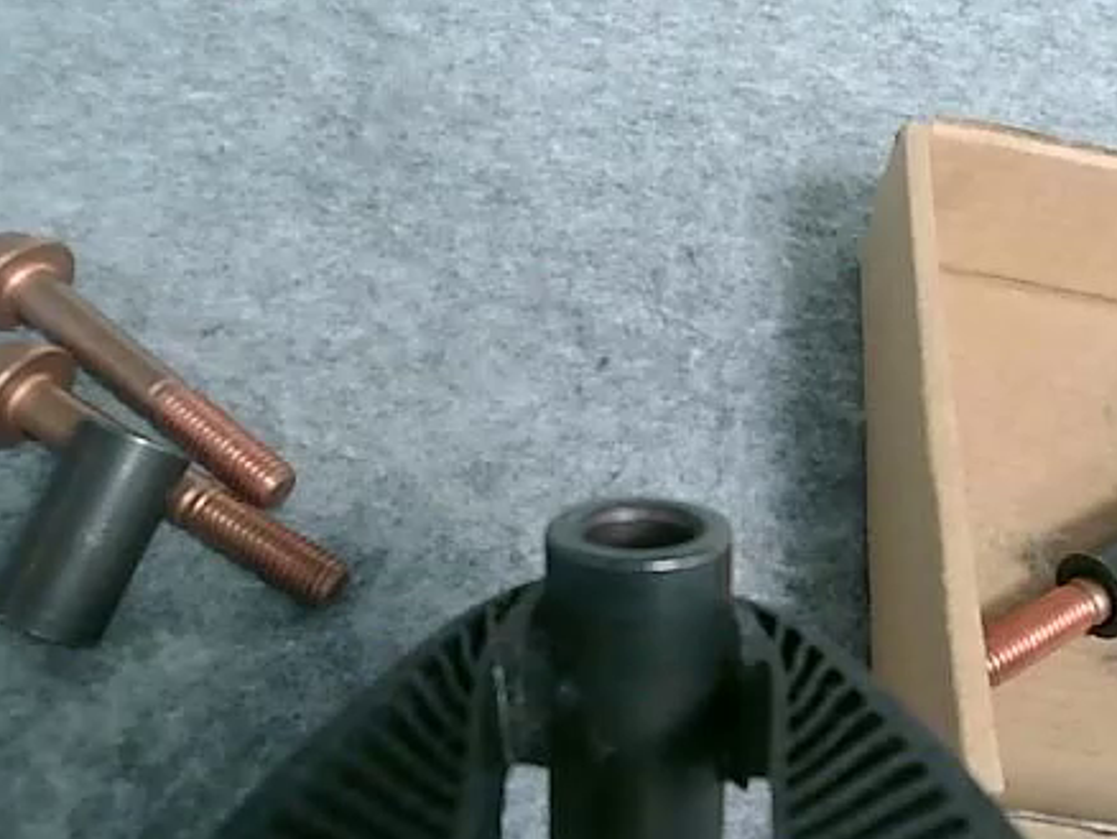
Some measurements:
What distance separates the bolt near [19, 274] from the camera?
Its depth is about 0.21 m.

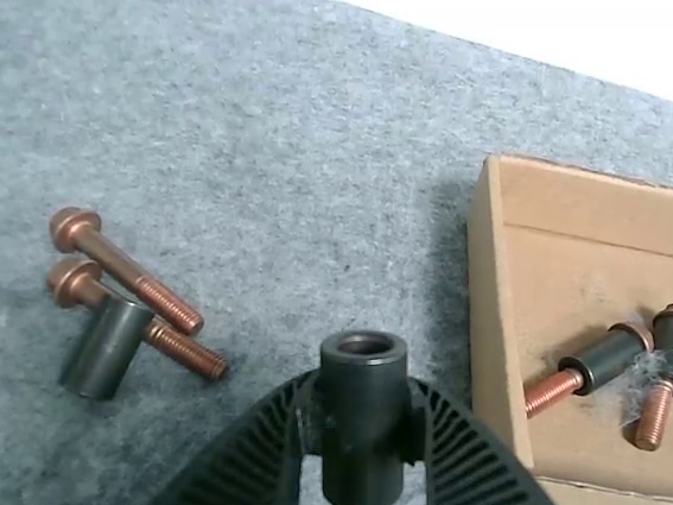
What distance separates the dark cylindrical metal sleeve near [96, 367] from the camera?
Its depth is about 0.18 m.

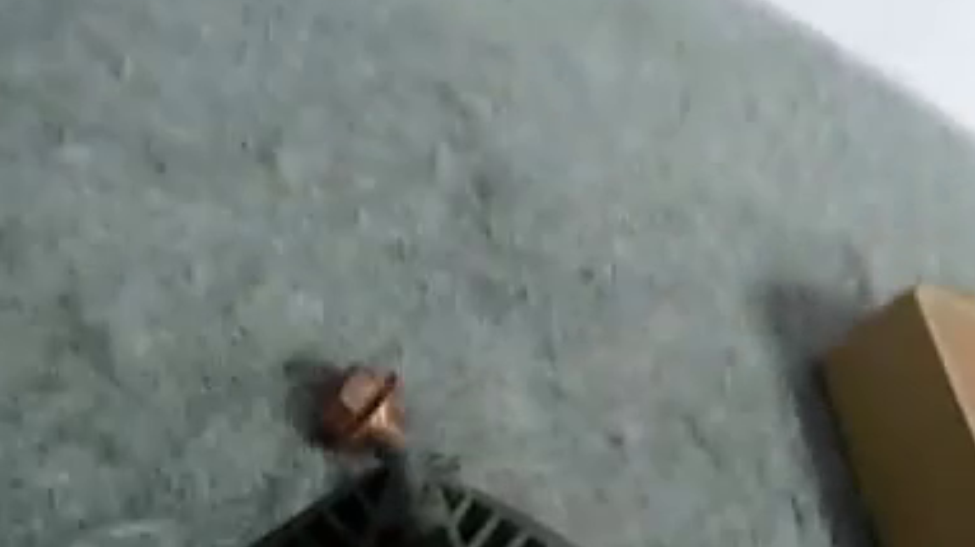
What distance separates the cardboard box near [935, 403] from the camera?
Its depth is about 0.31 m.

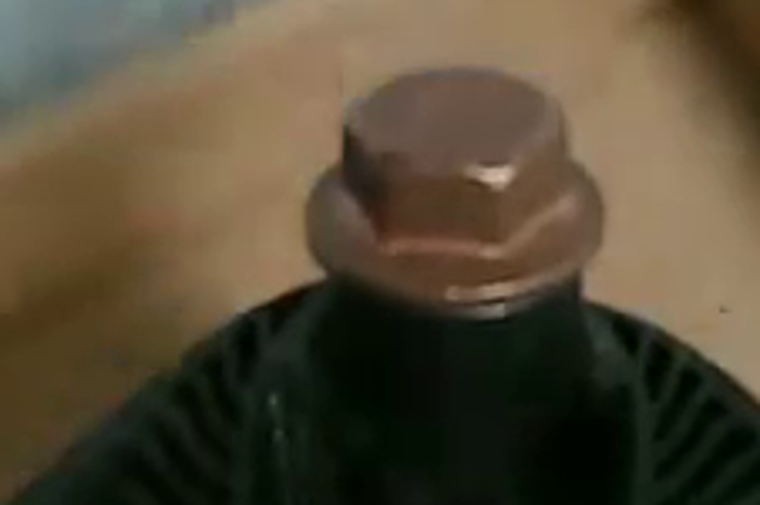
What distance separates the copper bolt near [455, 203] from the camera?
Its depth is about 0.10 m.

